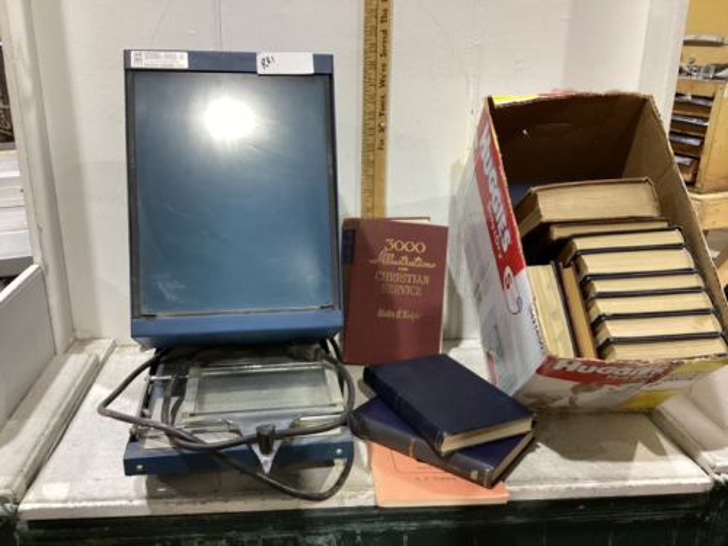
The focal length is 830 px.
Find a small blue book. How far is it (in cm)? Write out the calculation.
Position in the image: (418, 449)
Endpoints: (351, 421), (508, 465)
Apparent size = √((508 − 351)² + (465 − 421)²) = 163 px
True size ≈ 22.8 cm
Distance from the camera = focal length × true size / apparent size = 830 × 22.8 / 163 = 116.1 cm
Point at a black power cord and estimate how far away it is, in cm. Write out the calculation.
Position in the image: (246, 438)
Endpoints: (101, 404), (342, 424)
Apparent size = √((342 − 101)² + (424 − 404)²) = 242 px
True size ≈ 30.4 cm
Distance from the camera = focal length × true size / apparent size = 830 × 30.4 / 242 = 104.3 cm
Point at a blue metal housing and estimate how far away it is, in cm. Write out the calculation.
Position in the image: (217, 246)
Endpoints: (200, 51), (249, 342)
Apparent size = √((249 − 200)² + (342 − 51)²) = 295 px
True size ≈ 41.1 cm
Distance from the camera = focal length × true size / apparent size = 830 × 41.1 / 295 = 115.6 cm
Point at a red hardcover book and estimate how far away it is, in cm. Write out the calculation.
Position in the image: (392, 290)
Endpoints: (388, 361), (396, 222)
Apparent size = √((396 − 388)² + (361 − 222)²) = 139 px
True size ≈ 23.5 cm
Distance from the camera = focal length × true size / apparent size = 830 × 23.5 / 139 = 140.3 cm
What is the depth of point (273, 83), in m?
1.187
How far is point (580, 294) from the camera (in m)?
1.176
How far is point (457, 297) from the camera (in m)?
1.529
